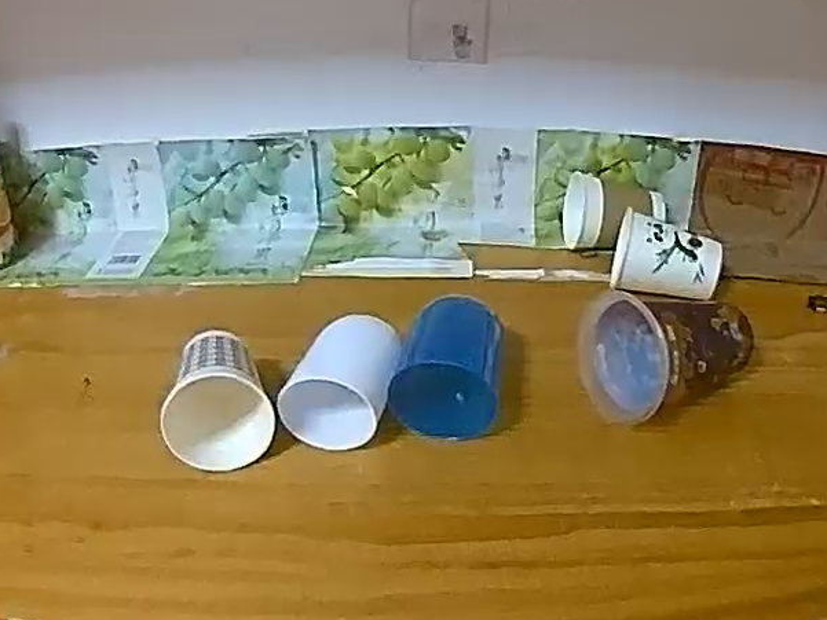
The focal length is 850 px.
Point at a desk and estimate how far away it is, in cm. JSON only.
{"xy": [414, 557], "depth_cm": 47.6}
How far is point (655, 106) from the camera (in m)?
0.717
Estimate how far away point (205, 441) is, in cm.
53.3
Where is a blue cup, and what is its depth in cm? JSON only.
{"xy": [449, 371], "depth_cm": 53.4}
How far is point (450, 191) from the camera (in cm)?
78.2
